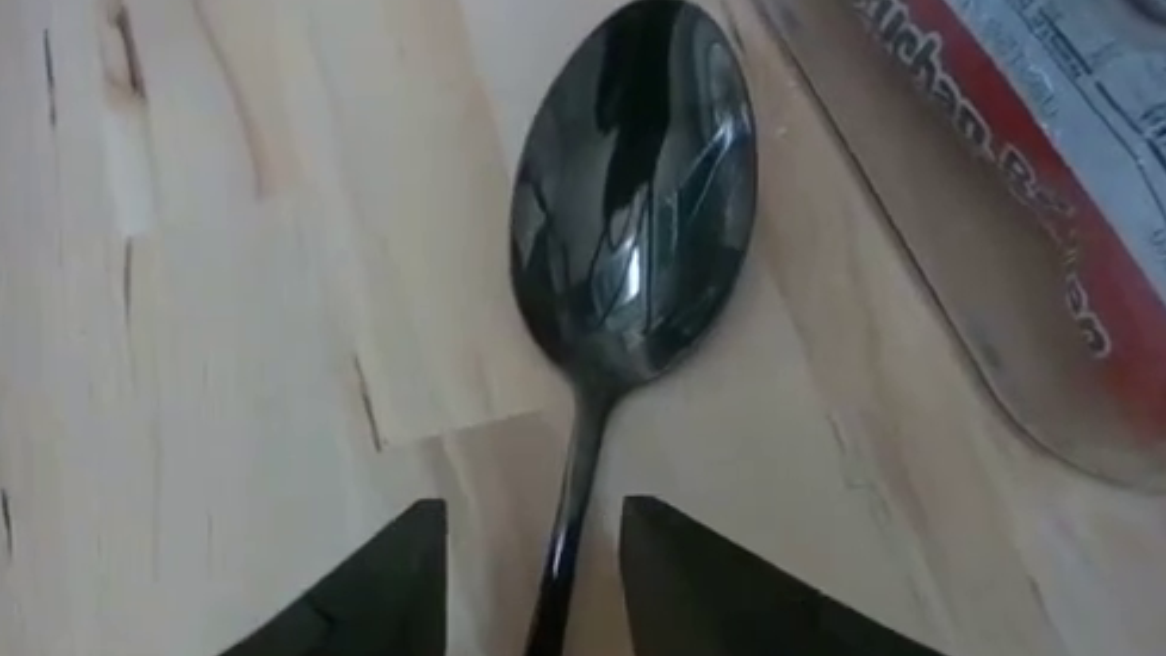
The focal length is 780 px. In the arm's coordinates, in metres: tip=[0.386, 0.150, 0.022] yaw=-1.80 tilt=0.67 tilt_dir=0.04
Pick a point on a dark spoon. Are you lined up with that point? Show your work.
Dark spoon: pixel (625, 177)
Where the gripper would land if lowered vertically: (568, 555)
Gap right in the image ≈ 0.014 m
Gap up in the image ≈ 0.063 m
Image right, in the arm's axes = (cos(yaw), sin(yaw)) = (cos(-1.80), sin(-1.80)) = (-0.227, -0.974)
Image up, in the arm's axes = (-sin(yaw), cos(yaw)) = (0.974, -0.227)
Move = gap right × image right + gap up × image up = 0.014 × (-0.227, -0.974) + 0.063 × (0.974, -0.227) = (0.058, -0.028) m
Goal = tip + move = (0.386, 0.150) + (0.058, -0.028) = (0.444, 0.122) m
Distance to move = √(0.058² + (-0.028)²) = 0.064 m
Lined up (within 0.02 m)? 0.064 ≥ 0.02, so no
